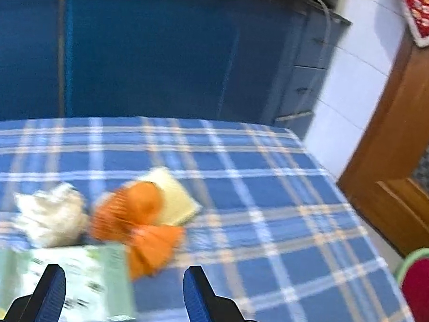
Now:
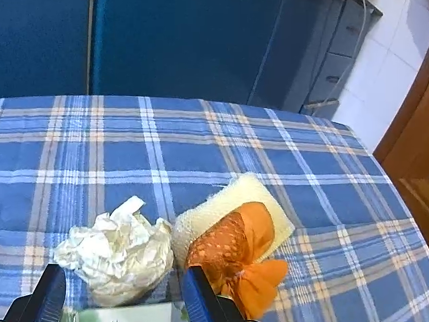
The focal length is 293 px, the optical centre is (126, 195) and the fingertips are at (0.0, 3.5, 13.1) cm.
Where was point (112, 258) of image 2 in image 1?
[40, 211]
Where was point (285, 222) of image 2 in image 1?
[188, 201]
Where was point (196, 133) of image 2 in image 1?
[132, 143]
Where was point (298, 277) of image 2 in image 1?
[202, 244]
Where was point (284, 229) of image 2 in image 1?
[186, 206]
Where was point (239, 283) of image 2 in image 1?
[136, 239]
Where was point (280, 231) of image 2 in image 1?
[180, 207]
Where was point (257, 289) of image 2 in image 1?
[152, 245]
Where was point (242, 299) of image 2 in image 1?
[141, 251]
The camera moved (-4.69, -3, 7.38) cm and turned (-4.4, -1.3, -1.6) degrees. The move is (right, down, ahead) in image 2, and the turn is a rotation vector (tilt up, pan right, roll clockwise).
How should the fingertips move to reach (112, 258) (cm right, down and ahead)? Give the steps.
Match in image 1: (40, 211)
Lens distortion: small
Corrected for the turn = (40, 211) rotated by (4.4, 1.3, 1.6) degrees = (47, 186)
Parallax in y = 186 - 258 = -72 px
Pixels from centre = 186 - 195 = -9 px
Depth = (focal length * move down - pixels from centre * move ahead) / parallax = (293 * (-3) - (-9) * 7.38) / (-72) = (-879 - (-66.42)) / (-72) = -812.58 / (-72) = 11.3 cm
Right of the camera = (x - centre x) * depth / focal length = (112 - 126) * 11.3 / 293 = -0.5 cm
Down from the camera = (y - centre y) * depth / focal length = (258 - 195) * 11.3 / 293 = 2.4 cm
From the fingertips = (right, down, depth) - fingertips = (-0.5, 2.4, 11.3) - (0.0, 3.5, 13.1) = (-0.5, -1.1, -1.8) cm
Would the fingertips close on that exact spot? maybe
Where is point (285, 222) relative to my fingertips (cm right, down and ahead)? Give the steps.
Match in image 1: (188, 201)
Lens distortion: too large to triangulate
Depth by eye: about 18.0 cm
Right of the camera: about 10.9 cm
Down from the camera: about 1.8 cm
From the fingertips = (right, down, depth) - fingertips = (10.9, 1.8, 18.0) - (0.0, 3.5, 13.1) = (10.9, -1.7, 4.9) cm
Would the fingertips close on that exact spot? no
